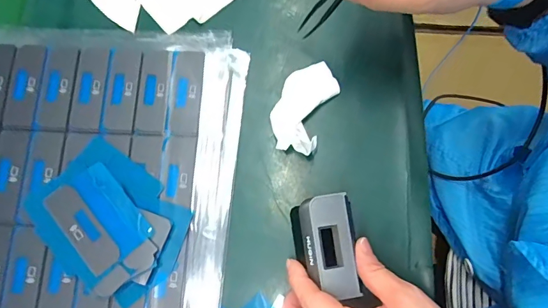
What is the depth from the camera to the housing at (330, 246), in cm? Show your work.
Edges: (324, 194), (340, 301)
Physical size across the view ≈ 7.8 cm
Size in pixels = √((340 - 324)² + (301 - 194)²) = 108 px
Focal length ≈ 390 px
Depth = focal length · physical size / size in pixels = 390 · 7.8 / 108 = 28.2 cm
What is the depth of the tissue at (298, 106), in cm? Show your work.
Edges: (322, 61), (284, 151)
Physical size across the view ≈ 8.3 cm
Size in pixels = √((322 - 284)² + (151 - 61)²) = 98 px
Depth = focal length · physical size / size in pixels = 390 · 8.3 / 98 = 33.0 cm
